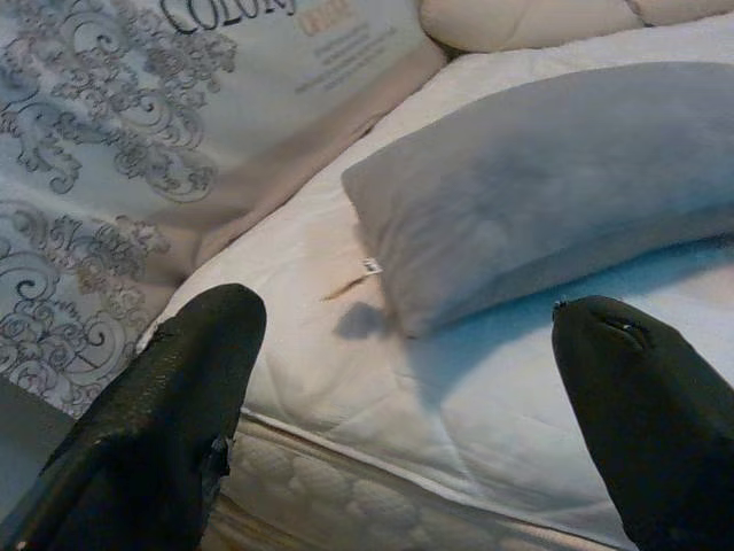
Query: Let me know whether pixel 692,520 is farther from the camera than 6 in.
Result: No.
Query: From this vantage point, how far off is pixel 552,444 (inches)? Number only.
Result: 13.0
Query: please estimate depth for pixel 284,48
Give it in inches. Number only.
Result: 29.8
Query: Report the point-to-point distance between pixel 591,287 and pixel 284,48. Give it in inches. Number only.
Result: 24.2
